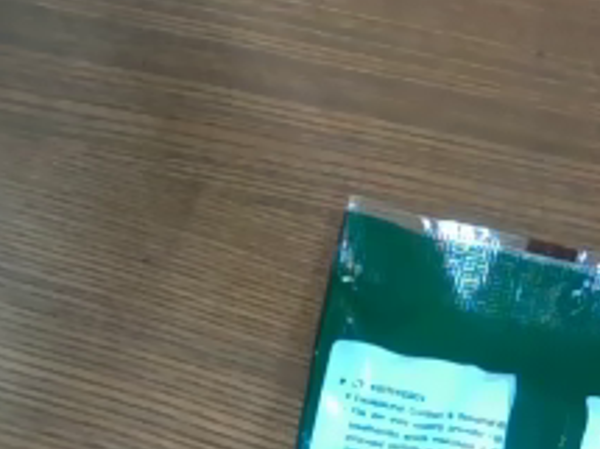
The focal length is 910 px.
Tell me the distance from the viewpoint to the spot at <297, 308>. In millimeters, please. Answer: It's 271 mm away.
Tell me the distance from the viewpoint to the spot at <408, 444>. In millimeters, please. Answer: It's 245 mm away.
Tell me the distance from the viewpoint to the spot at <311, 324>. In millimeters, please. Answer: It's 270 mm away.
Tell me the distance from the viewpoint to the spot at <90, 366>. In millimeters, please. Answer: It's 259 mm away.
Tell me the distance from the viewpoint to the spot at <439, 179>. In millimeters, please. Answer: It's 289 mm away.
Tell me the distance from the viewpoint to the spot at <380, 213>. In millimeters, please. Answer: It's 283 mm away.
